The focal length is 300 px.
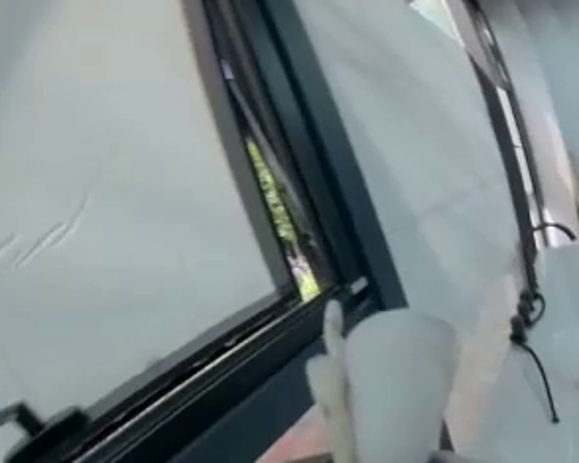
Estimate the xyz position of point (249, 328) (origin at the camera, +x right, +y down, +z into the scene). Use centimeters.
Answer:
(-5.9, 13.1, 40.2)

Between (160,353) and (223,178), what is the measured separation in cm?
26.8

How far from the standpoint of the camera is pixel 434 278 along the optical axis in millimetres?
692

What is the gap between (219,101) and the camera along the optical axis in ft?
1.528

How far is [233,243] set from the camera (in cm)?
46.9

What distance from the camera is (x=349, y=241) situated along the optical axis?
0.409 m

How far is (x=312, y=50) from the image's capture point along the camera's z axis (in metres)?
0.440

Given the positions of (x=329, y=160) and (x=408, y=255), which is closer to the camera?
(x=329, y=160)

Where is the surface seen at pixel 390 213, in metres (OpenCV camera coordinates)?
(0.213, -0.043, 0.617)

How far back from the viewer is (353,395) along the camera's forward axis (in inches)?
3.27

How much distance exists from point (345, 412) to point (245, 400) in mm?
230

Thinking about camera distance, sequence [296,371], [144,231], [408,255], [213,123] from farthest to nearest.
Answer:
[408,255] → [213,123] → [144,231] → [296,371]

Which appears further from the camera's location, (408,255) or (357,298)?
(408,255)

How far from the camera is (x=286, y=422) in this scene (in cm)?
28.5

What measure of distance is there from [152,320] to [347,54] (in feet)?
2.156

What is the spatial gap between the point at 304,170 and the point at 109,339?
0.319 metres

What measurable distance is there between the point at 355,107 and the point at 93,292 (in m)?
0.569

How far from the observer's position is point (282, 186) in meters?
0.425

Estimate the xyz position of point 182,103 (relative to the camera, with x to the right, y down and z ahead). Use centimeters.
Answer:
(-16.2, -19.2, 45.2)

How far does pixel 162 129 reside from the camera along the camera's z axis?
429mm

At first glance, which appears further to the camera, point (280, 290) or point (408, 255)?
point (408, 255)

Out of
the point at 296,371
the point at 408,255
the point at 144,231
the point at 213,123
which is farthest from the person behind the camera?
the point at 408,255

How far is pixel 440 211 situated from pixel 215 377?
0.740 meters
